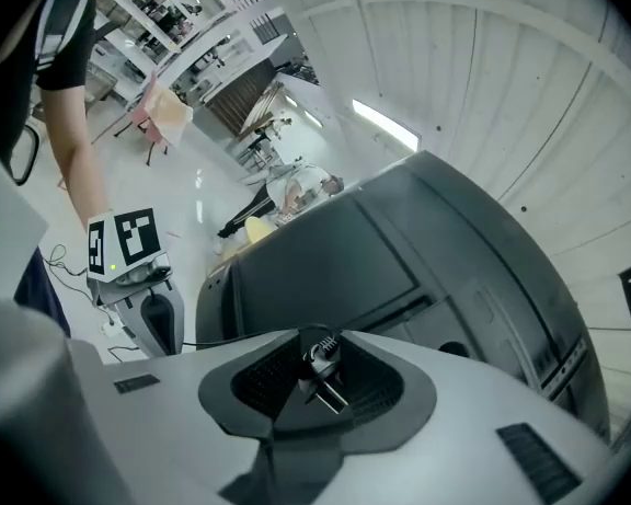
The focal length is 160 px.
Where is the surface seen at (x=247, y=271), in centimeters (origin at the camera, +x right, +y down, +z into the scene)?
(-16.1, 4.4, 37.7)

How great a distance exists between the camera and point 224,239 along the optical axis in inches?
84.88

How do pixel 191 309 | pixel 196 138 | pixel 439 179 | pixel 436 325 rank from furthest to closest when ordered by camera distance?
pixel 196 138
pixel 191 309
pixel 439 179
pixel 436 325

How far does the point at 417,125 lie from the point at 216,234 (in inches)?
118.70

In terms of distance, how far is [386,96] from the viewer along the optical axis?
1.682 m

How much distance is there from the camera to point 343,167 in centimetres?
413.9

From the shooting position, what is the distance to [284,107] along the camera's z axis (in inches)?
175.45

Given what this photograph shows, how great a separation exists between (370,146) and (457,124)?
7.261ft

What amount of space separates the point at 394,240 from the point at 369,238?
44 mm

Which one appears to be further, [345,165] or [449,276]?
[345,165]

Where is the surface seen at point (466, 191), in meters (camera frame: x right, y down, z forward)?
(0.291, -0.118, 0.242)

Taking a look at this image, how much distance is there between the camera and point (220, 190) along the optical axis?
267.8 cm

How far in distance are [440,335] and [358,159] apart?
477.7cm

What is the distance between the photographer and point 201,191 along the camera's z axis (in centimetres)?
220.2

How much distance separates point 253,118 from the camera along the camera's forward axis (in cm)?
442.7

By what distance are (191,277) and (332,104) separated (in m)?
4.405

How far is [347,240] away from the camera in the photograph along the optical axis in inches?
11.77

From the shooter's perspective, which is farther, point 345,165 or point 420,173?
point 345,165

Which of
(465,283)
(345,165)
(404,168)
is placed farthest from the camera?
(345,165)

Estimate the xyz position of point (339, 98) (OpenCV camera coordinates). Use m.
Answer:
(0.458, -3.181, 2.652)

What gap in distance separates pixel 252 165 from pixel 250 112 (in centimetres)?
203.1

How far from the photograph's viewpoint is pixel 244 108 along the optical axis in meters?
4.121

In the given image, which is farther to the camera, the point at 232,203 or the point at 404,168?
the point at 232,203
